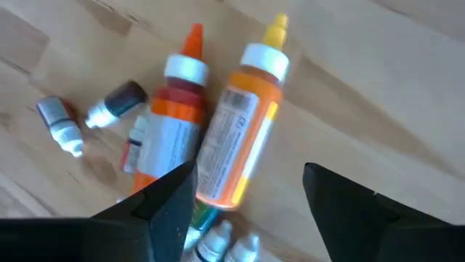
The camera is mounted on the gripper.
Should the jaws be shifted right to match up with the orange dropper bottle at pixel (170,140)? No.
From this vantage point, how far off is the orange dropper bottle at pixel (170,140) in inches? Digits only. 5.5
